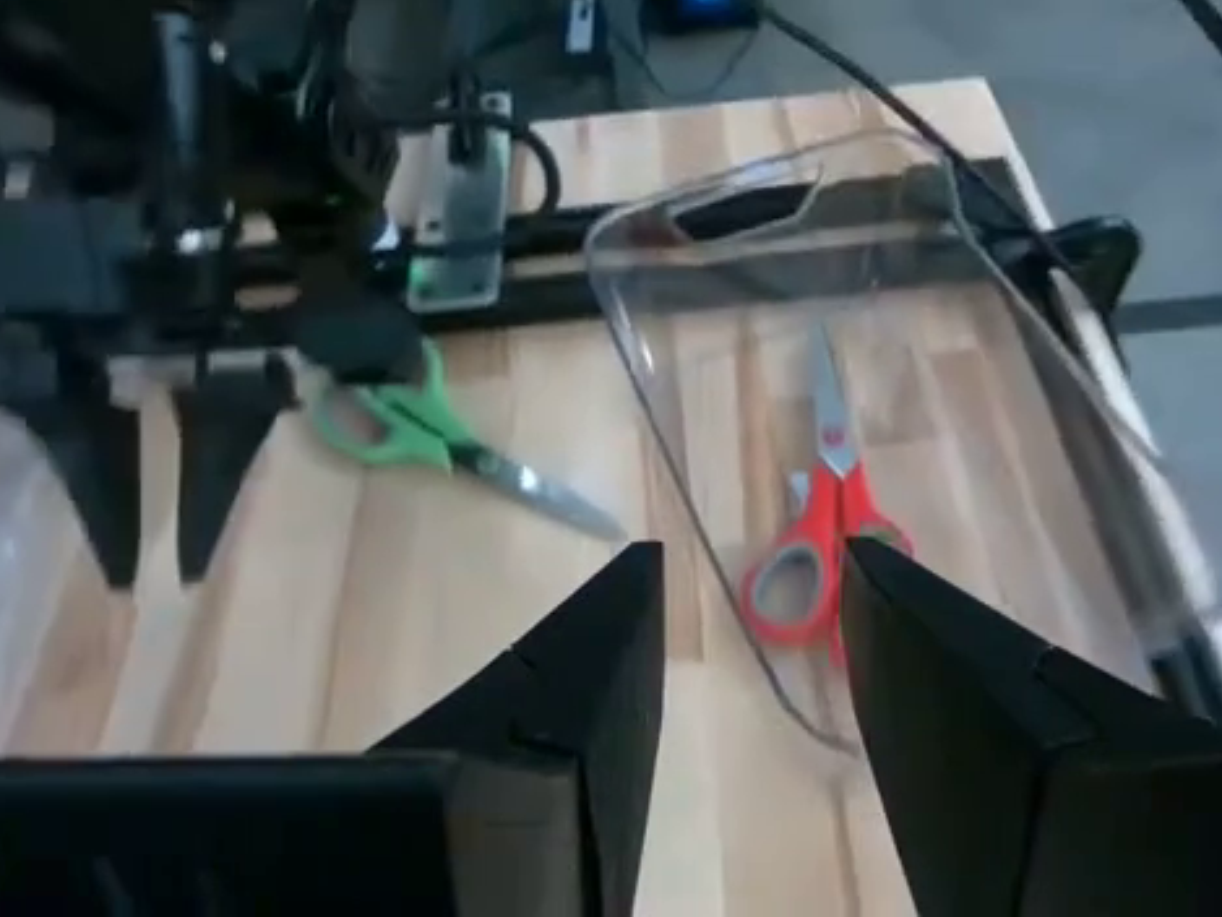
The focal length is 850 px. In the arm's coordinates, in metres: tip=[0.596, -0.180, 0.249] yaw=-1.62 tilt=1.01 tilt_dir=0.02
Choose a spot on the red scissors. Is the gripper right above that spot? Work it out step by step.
Red scissors: pixel (840, 514)
Going straight down, the gripper lands at: (794, 905)
Gap right in the picture ≈ 0.032 m
Gap up in the picture ≈ 0.155 m
Picture right, in the arm's axes = (cos(yaw), sin(yaw)) = (cos(-1.62), sin(-1.62)) = (-0.049, -0.999)
Picture up, in the arm's axes = (-sin(yaw), cos(yaw)) = (0.999, -0.049)
Move = gap right · picture right + gap up · picture up = 0.032 · (-0.049, -0.999) + 0.155 · (0.999, -0.049) = (0.153, -0.040) m
Goal = tip + move = (0.596, -0.180) + (0.153, -0.040) = (0.749, -0.220) m
Distance to move = √(0.153² + (-0.040)²) = 0.158 m
Lined up (within 0.02 m)? 0.158 ≥ 0.02, so no
